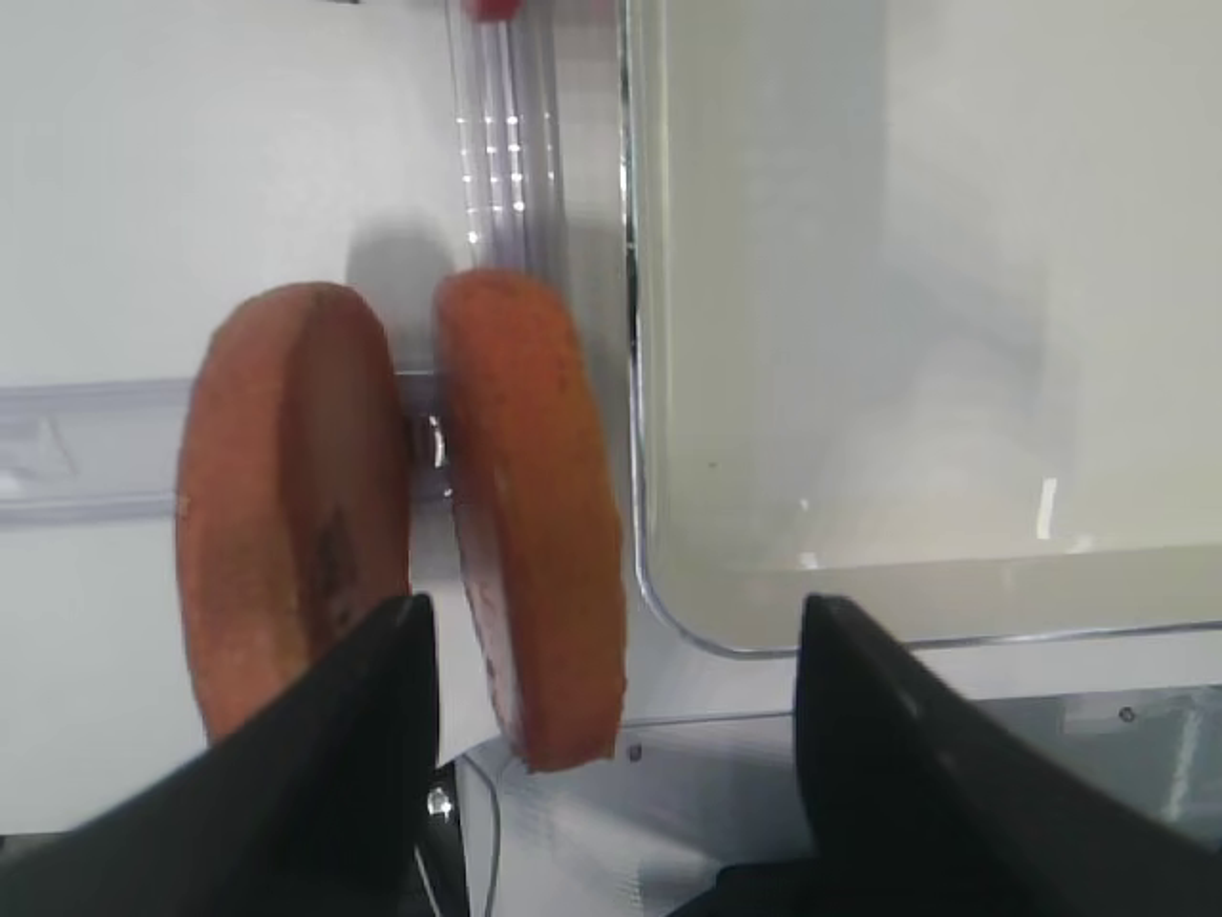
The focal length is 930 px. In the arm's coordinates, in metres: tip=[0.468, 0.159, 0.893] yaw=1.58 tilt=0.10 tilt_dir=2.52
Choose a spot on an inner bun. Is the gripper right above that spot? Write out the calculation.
Inner bun: at (531, 512)
Spot straight below the gripper: (611, 572)
Error right in the image ≈ -0.012 m
Error up in the image ≈ 0.009 m
Image right, in the arm's axes = (cos(yaw), sin(yaw)) = (cos(1.58), sin(1.58)) = (-0.009, 1.000)
Image up, in the arm's axes = (-sin(yaw), cos(yaw)) = (-1.000, -0.009)
Move = error right × image right + error up × image up = -0.012 × (-0.009, 1.000) + 0.009 × (-1.000, -0.009) = (-0.009, -0.012) m
New position = tip + move = (0.468, 0.159) + (-0.009, -0.012) = (0.459, 0.147) m
Distance to move = √((-0.009)² + (-0.012)²) = 0.015 m
Lined up (within 0.02 m)? 0.015 < 0.02, so yes
